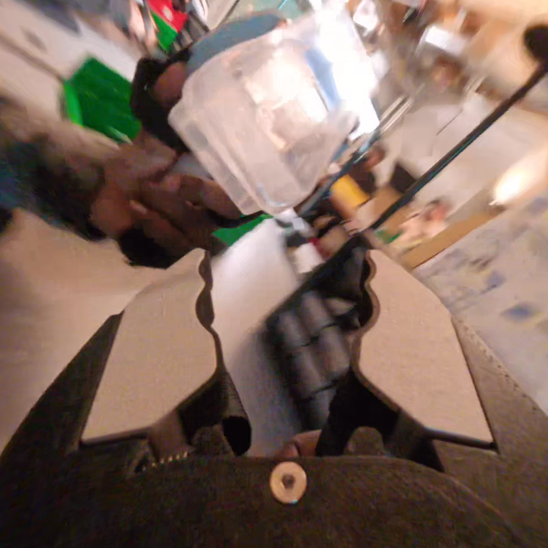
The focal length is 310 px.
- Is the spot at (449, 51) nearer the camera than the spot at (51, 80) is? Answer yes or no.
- no
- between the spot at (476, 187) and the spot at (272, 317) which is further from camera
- the spot at (476, 187)
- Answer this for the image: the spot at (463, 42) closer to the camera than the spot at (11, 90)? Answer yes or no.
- no
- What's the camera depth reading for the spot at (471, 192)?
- about 4.50 meters
